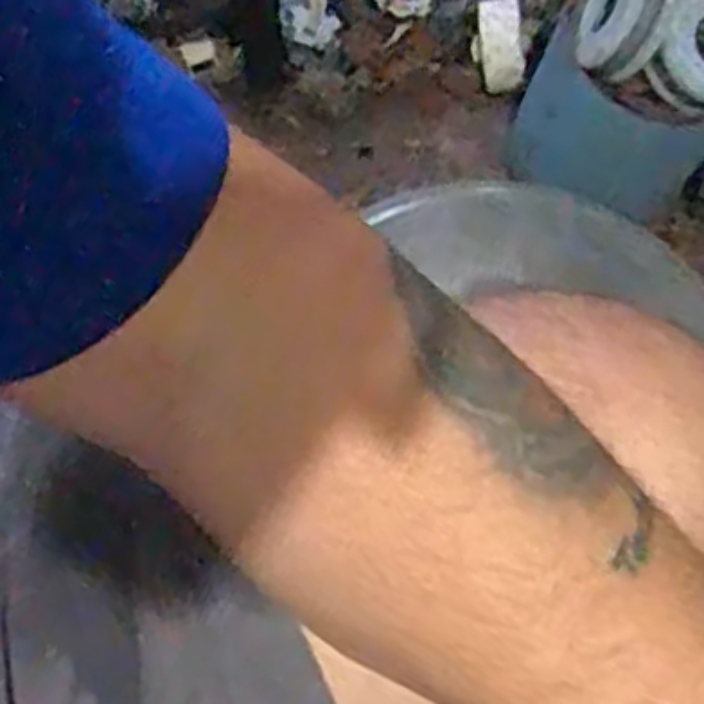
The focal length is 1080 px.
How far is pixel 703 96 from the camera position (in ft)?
2.63

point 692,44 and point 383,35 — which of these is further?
point 383,35

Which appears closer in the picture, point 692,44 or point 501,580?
point 501,580

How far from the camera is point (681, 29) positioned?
0.79 metres

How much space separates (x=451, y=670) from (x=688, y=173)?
2.392ft

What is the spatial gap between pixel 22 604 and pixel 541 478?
0.17 m

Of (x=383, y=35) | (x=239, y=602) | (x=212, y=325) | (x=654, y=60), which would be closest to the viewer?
(x=212, y=325)

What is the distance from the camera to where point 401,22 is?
1.04 meters

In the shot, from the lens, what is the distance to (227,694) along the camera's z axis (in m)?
0.34

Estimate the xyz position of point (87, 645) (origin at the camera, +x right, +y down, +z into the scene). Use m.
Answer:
(-0.081, 0.089, 0.336)

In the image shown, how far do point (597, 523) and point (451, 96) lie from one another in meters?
0.84

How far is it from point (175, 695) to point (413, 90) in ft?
2.72

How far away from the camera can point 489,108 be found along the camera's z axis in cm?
103.7

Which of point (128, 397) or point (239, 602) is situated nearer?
point (128, 397)

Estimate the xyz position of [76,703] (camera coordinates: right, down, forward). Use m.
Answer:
(-0.084, 0.106, 0.337)

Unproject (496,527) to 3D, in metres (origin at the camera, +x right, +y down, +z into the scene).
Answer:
(0.034, 0.041, 0.258)

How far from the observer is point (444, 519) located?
0.26 m

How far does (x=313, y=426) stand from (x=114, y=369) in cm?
5.5

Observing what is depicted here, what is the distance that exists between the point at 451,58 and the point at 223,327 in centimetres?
84.8

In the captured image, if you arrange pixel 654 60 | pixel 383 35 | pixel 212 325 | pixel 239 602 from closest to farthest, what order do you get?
1. pixel 212 325
2. pixel 239 602
3. pixel 654 60
4. pixel 383 35

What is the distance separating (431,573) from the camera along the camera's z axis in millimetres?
259

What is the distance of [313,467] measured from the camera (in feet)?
0.83

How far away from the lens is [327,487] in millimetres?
256
